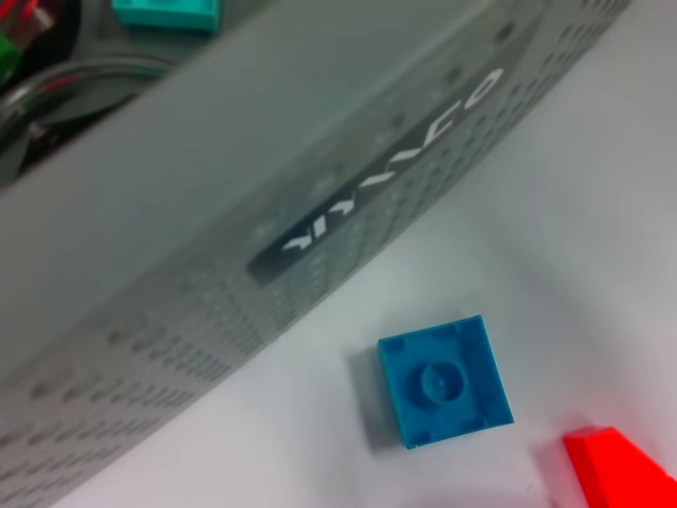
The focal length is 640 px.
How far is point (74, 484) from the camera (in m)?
0.162
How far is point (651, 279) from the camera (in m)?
0.202
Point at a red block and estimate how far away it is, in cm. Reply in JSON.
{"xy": [619, 466], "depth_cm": 17.7}
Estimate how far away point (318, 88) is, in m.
0.045
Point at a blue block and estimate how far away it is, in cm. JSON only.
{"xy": [444, 382], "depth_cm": 18.6}
